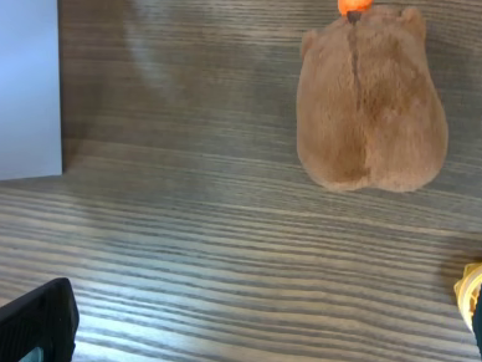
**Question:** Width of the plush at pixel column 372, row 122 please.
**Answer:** 7.5cm

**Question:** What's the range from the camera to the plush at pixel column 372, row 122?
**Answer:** 19.6cm

